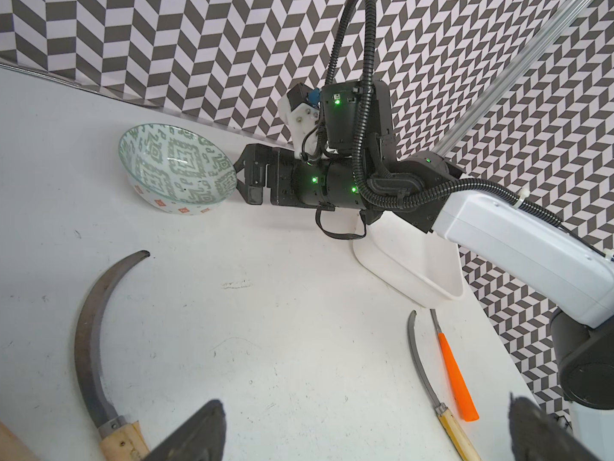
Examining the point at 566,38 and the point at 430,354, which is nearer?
the point at 430,354

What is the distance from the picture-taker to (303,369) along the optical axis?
0.352 meters

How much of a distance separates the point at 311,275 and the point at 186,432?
37.5 centimetres

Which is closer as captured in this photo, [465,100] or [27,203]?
[27,203]

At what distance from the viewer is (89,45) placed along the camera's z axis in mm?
435

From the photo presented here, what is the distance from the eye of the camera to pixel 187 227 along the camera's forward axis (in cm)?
39.1

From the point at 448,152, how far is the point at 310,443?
2.800 ft

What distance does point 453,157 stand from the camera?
2.815ft

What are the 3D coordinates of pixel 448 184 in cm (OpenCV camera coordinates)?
(13.6, -4.1, 25.7)

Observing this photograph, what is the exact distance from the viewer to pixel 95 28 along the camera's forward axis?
1.392ft

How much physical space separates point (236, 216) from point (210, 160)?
81mm

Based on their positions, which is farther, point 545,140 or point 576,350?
point 545,140

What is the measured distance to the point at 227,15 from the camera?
1.481 feet

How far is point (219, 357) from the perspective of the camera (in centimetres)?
31.8

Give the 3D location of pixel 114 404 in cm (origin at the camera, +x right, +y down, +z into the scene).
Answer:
(-15.6, 13.6, 26.1)

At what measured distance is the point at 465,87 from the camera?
0.725m

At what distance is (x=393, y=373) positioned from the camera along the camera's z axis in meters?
0.415

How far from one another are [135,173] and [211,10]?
0.819 ft

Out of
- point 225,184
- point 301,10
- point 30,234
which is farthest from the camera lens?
point 301,10

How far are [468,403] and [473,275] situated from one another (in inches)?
16.73

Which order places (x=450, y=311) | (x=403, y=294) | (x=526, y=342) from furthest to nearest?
(x=526, y=342) > (x=450, y=311) > (x=403, y=294)

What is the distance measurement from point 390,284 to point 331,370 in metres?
0.218

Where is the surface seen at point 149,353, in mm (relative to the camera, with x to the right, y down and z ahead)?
(-145, 110, 294)
